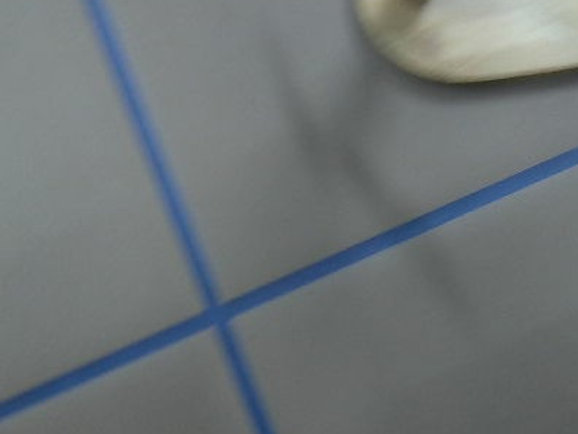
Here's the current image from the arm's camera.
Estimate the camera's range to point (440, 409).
about 38.6 centimetres
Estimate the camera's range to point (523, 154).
about 42.2 centimetres
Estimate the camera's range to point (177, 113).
about 43.6 centimetres
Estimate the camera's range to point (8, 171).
about 43.0 centimetres
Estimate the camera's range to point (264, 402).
about 39.1 centimetres
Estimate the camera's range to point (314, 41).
about 44.4 centimetres
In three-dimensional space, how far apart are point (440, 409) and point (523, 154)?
about 16.7 centimetres
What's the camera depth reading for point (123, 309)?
about 40.9 centimetres
